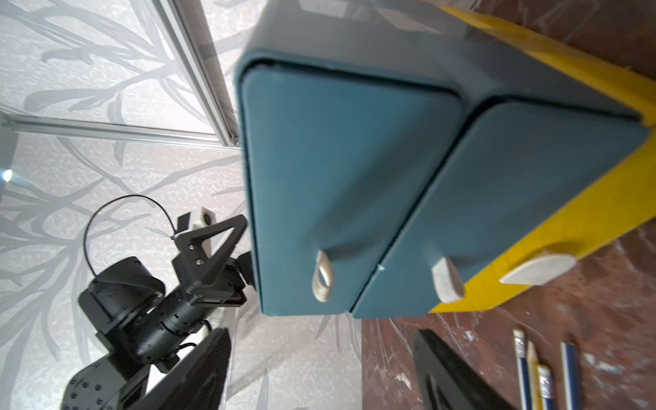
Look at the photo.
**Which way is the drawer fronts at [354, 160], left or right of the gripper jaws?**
right

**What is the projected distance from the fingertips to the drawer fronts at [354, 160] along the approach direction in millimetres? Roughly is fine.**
22

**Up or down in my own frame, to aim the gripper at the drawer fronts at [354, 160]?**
up

